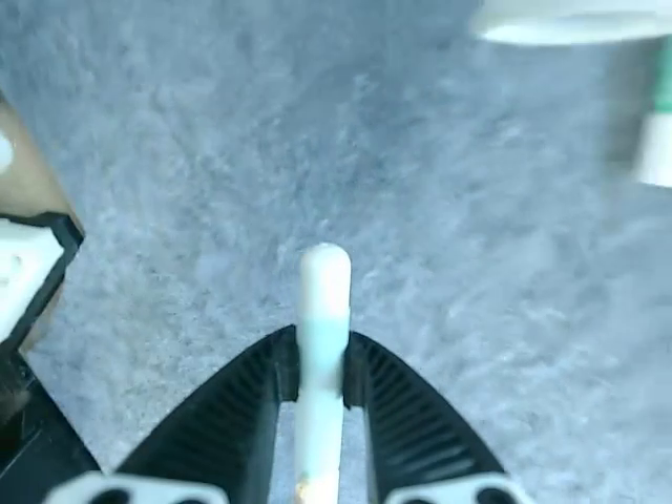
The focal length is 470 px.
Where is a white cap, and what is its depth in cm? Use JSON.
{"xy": [654, 158], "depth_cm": 15.7}
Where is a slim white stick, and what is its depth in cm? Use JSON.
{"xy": [322, 330], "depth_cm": 11.6}
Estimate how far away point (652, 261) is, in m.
0.175
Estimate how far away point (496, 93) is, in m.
0.154
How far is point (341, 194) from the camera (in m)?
0.166
